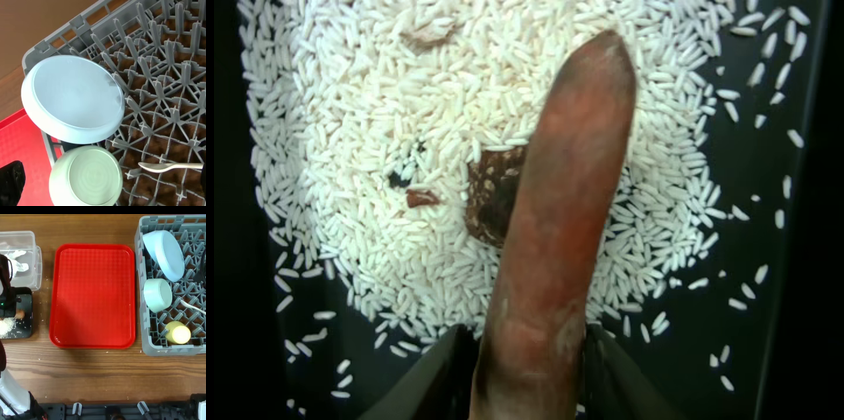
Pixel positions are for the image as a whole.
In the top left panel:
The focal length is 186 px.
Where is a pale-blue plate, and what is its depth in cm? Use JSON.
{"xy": [73, 98], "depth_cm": 30.1}
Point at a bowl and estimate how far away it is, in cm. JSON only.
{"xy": [86, 175], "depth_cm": 27.1}
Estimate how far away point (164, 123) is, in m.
0.35
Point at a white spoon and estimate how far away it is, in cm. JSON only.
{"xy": [189, 166], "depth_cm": 30.7}
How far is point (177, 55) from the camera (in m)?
0.38
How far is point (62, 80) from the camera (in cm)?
31.1
